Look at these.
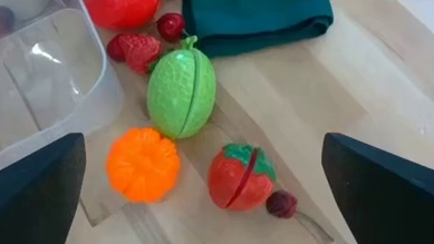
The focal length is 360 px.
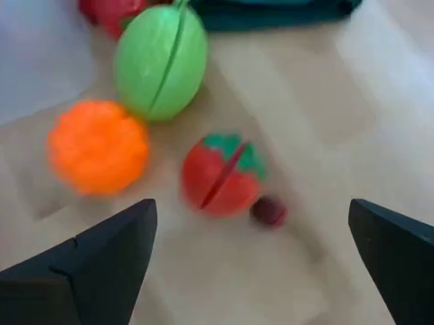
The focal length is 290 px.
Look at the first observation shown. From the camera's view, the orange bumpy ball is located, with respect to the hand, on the left.
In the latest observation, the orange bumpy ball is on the left.
